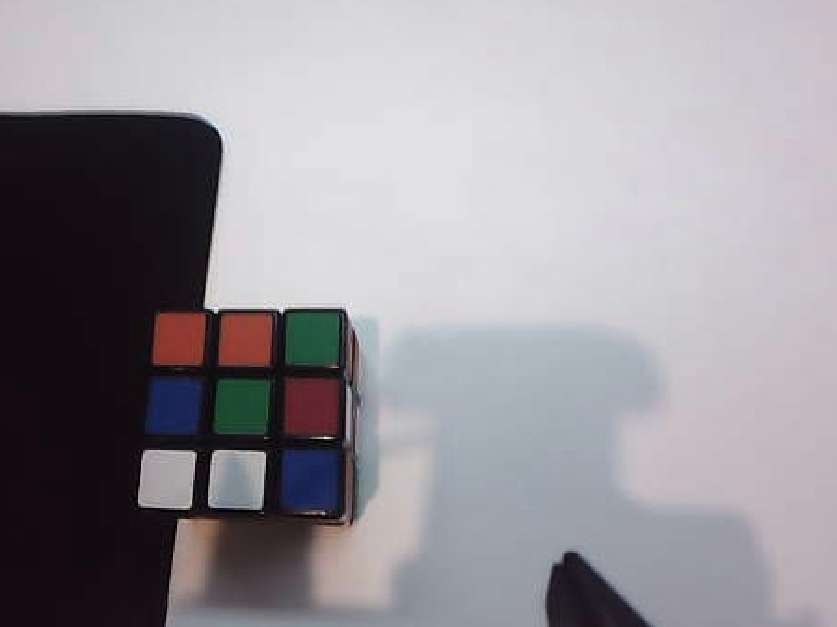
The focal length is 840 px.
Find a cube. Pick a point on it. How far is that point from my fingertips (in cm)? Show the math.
Where the fingertips would meet: pixel (240, 583), depth ≈ 9.6 cm
Cube: pixel (253, 387), depth ≈ 23.3 cm
Forward = object depth − fingertip depth = 23.3 − 9.6 = 13.7 cm
Right of the fingertips ≈ -0.9 cm
Down from the fingertips ≈ 0.0 cm
Total distance = √(forward² + right² + down²) = √(13.7² + (-0.9)² + 0.0²) = 13.7 cm
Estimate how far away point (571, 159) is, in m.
0.31
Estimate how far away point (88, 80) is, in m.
0.34
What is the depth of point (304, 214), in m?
0.31
